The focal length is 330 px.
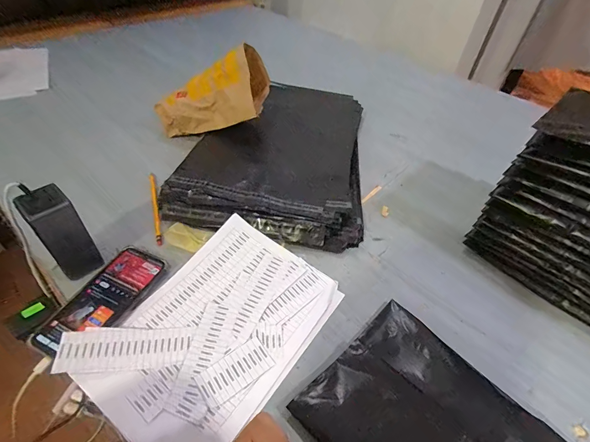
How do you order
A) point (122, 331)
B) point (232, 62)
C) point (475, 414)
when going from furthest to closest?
point (232, 62) → point (122, 331) → point (475, 414)

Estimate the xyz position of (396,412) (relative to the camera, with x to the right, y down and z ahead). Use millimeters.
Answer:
(111, 211, 360)

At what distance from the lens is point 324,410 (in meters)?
0.359

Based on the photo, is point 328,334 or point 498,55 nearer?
point 328,334

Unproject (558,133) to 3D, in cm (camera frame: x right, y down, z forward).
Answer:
(33.5, -11.1, 41.5)

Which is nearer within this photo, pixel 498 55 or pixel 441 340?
pixel 441 340

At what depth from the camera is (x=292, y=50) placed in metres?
1.727

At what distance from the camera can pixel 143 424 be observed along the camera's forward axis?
0.355 metres

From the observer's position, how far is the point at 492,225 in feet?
1.710

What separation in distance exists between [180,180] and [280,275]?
259mm

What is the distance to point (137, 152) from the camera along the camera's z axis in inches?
58.69

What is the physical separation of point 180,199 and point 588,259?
0.621 m

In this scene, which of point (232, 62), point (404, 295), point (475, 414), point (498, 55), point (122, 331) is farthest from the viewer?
point (498, 55)

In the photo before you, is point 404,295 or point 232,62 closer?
point 404,295

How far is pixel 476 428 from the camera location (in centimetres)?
34.3

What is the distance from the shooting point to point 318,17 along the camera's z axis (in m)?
1.618

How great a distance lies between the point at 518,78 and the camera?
6.676ft

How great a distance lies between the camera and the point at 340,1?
5.183ft

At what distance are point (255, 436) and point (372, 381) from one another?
0.185m

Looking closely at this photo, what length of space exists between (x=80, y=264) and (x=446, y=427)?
1.784 ft

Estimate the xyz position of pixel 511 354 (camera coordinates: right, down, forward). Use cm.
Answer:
(28.6, 17.6, 43.2)

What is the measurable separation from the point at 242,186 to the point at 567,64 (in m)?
2.333

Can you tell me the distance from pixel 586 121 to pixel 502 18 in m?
1.990
